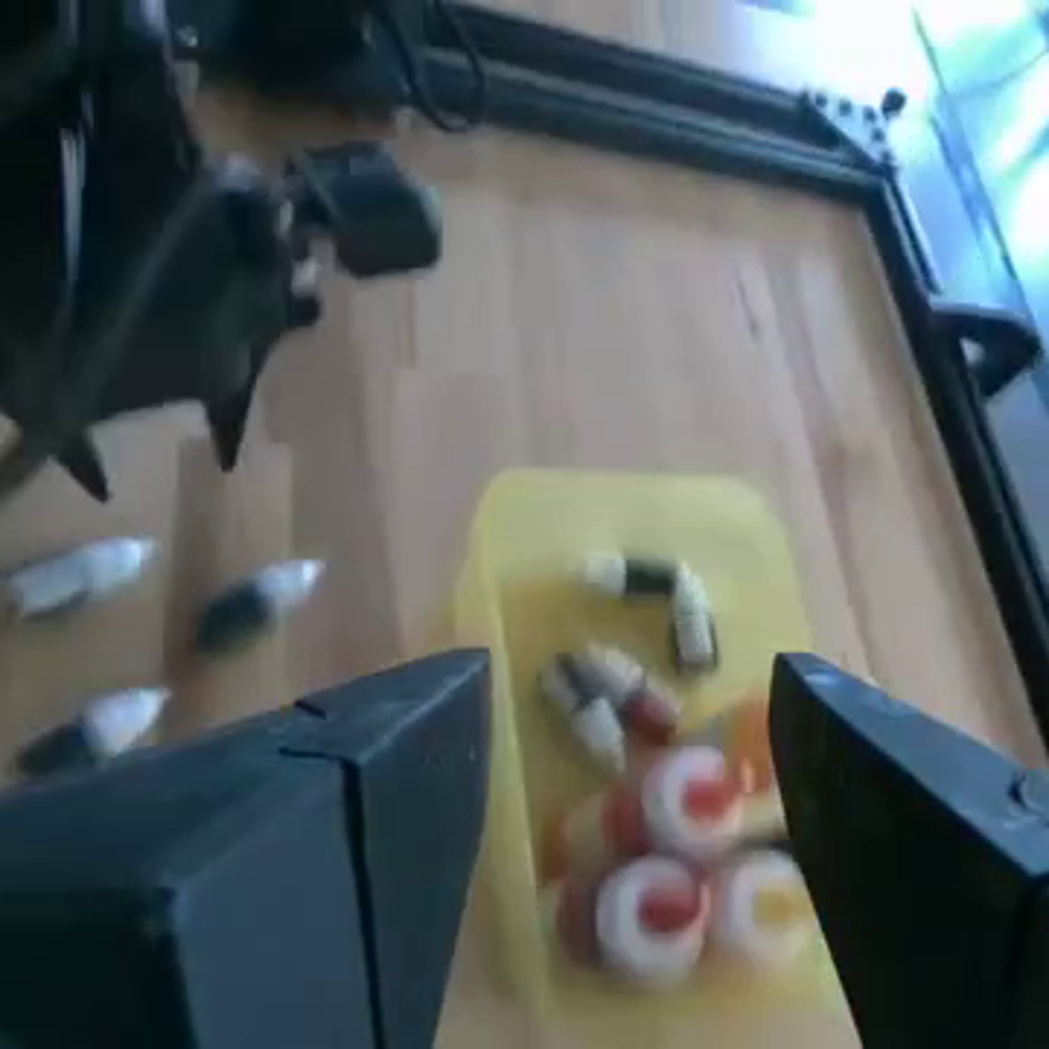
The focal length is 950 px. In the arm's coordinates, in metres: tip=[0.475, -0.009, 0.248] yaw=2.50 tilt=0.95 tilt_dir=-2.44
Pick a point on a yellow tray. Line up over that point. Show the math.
Yellow tray: pixel (534, 572)
Where the gripper would land: (352, 963)
Offset right in the picture ≈ 0.058 m
Offset up in the picture ≈ 0.156 m
Picture right, in the arm's axes = (cos(yaw), sin(yaw)) = (cos(2.50), sin(2.50)) = (-0.801, 0.598)
Picture up, in the arm's axes = (-sin(yaw), cos(yaw)) = (-0.598, -0.801)
Move = offset right × picture right + offset up × picture up = 0.058 × (-0.801, 0.598) + 0.156 × (-0.598, -0.801) = (-0.140, -0.090) m
New position = tip + move = (0.475, -0.009) + (-0.140, -0.090) = (0.335, -0.099) m
Distance to move = √((-0.140)² + (-0.090)²) = 0.166 m
Lined up to begin with (within 0.02 m)? 0.166 ≥ 0.02, so no
